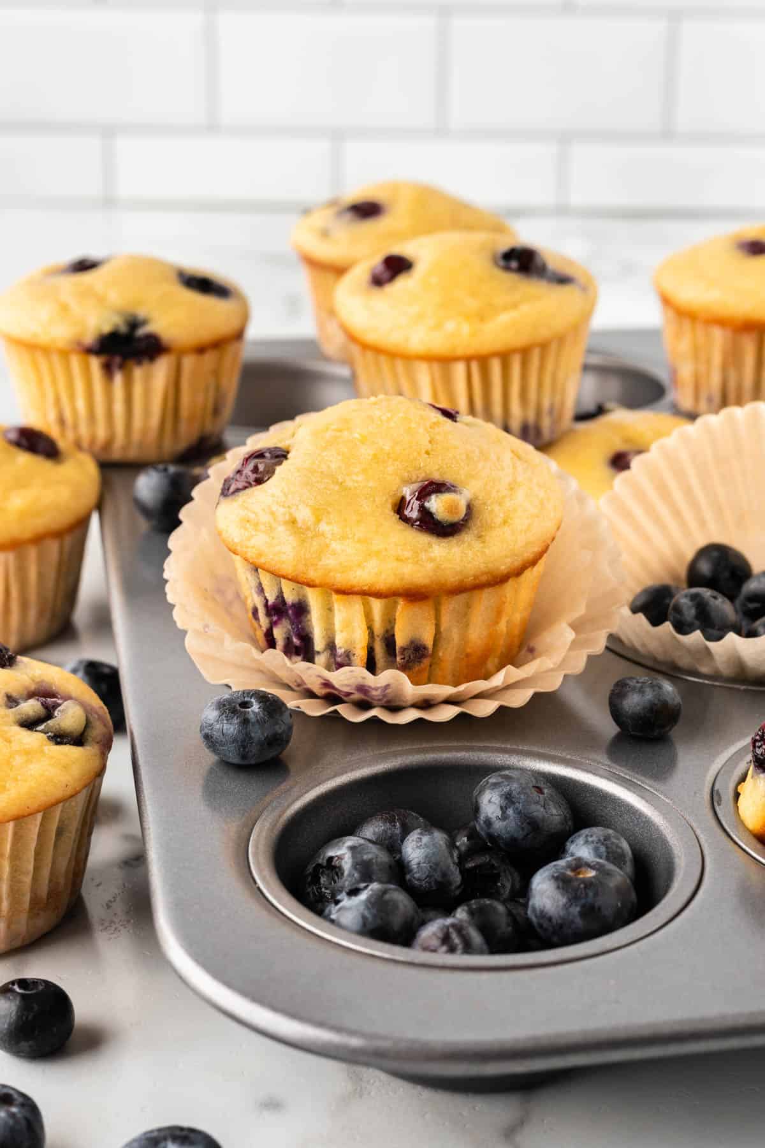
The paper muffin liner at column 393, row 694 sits 41.0 cm from the camera.
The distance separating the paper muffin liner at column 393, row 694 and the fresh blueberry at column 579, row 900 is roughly 6.9 cm.
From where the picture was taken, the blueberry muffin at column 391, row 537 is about 41.1 cm away.
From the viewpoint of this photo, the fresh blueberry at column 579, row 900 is 35.6 cm away.
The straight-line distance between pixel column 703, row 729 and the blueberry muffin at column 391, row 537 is 6.9 cm.
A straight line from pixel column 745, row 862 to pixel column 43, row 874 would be 12.5 cm long.
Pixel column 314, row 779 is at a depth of 39.2 cm.
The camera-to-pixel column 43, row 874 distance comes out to 39.0 cm.
